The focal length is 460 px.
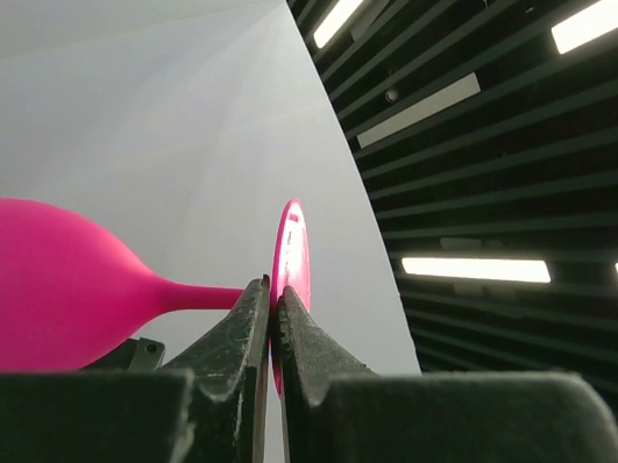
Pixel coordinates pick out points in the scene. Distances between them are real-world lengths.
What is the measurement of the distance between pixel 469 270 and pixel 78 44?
95.01 inches

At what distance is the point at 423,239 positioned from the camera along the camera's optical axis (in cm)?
312.9

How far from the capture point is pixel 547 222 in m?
2.13

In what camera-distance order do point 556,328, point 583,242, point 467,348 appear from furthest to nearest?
point 467,348
point 556,328
point 583,242

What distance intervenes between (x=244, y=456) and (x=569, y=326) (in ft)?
8.76

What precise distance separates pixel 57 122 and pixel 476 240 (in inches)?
93.71

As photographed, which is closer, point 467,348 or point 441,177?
point 441,177

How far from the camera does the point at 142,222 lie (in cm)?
81.2

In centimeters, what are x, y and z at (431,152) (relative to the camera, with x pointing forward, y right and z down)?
(268.5, 70.3, -45.4)

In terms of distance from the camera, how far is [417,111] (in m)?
2.66

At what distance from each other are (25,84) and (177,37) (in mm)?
291

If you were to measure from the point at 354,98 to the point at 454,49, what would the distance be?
1044mm

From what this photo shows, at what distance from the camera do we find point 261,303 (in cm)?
11.7

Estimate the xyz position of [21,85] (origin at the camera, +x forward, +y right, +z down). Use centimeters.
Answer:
(77.3, -51.3, -26.1)

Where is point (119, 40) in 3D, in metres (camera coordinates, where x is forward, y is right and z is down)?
(0.830, -0.357, -0.361)

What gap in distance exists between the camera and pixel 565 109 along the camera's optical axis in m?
1.85

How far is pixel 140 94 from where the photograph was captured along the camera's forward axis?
83.3cm

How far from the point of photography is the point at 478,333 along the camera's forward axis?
2.94 meters

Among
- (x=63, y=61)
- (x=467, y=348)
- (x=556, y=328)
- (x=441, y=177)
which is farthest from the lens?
(x=467, y=348)

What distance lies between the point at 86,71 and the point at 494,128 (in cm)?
190.6

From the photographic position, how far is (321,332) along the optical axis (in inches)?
3.87

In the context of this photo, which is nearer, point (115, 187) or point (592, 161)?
point (115, 187)

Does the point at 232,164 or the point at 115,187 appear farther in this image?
the point at 232,164
